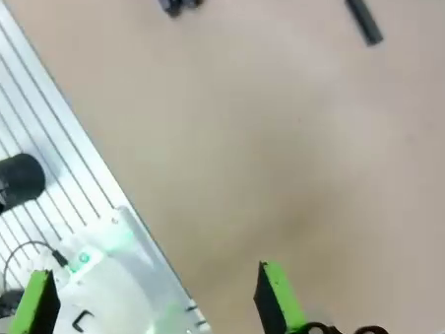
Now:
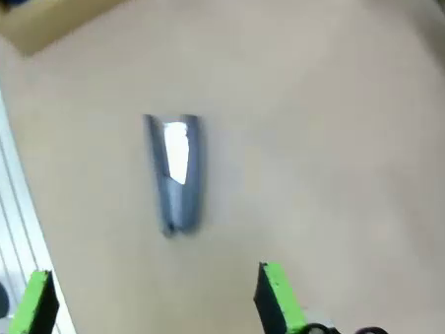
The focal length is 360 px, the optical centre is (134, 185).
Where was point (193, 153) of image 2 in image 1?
out of view
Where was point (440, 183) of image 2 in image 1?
out of view
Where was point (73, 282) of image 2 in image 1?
[89, 105]
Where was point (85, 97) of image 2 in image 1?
out of view
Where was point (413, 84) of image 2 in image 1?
out of view
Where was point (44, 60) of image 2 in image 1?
out of view
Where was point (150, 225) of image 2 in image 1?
[156, 17]
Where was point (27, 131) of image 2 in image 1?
out of view
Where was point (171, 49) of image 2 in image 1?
out of view
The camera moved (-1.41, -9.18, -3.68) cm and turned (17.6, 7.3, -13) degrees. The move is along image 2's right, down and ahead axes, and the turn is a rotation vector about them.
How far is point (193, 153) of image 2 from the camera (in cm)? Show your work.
Same point in image 1: out of view, so can't triangulate
Estimated depth: about 34.0 cm
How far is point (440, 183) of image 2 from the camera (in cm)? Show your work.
Same point in image 1: out of view, so can't triangulate
Estimated depth: about 29.2 cm
